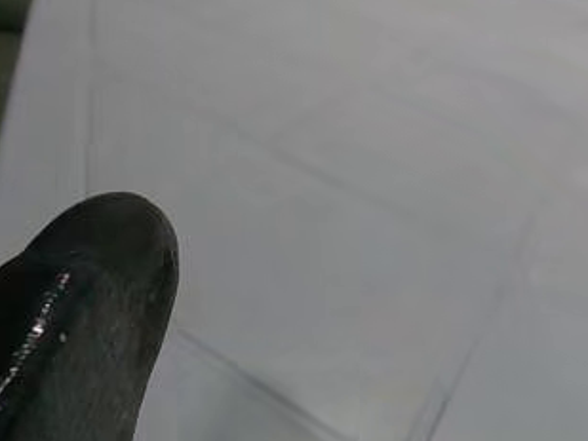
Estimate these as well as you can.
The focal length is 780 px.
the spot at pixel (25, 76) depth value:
33 centimeters.
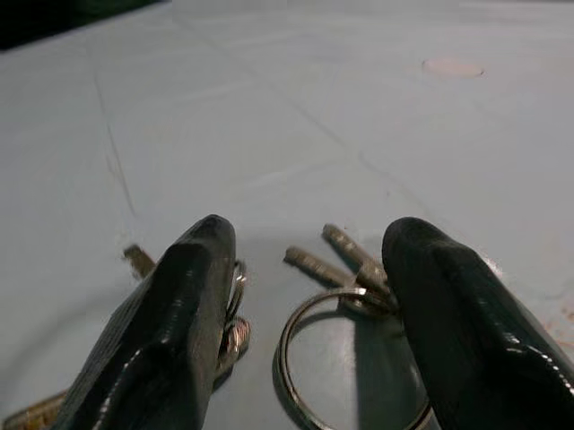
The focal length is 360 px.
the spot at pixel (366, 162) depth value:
17 centimeters.
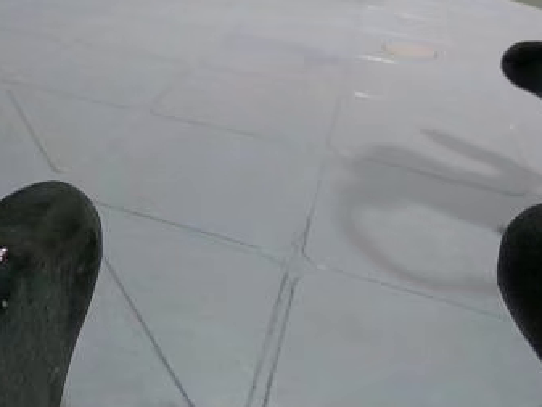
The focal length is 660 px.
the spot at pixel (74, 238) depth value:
9 centimeters.
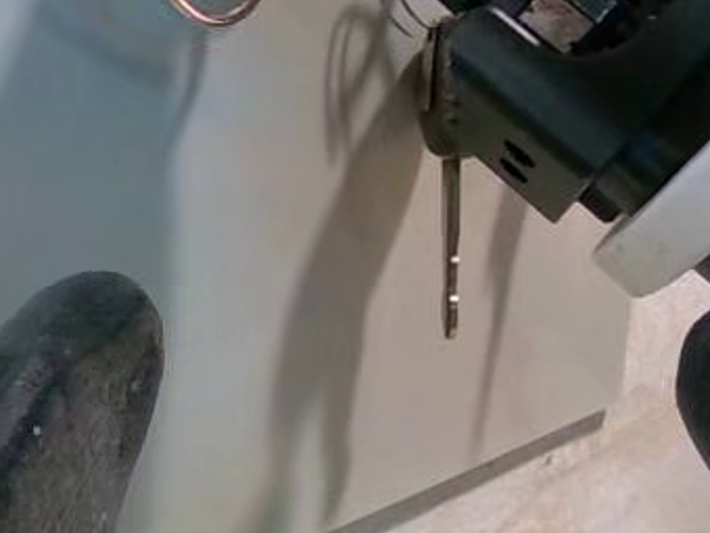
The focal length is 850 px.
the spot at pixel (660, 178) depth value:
10 centimeters.
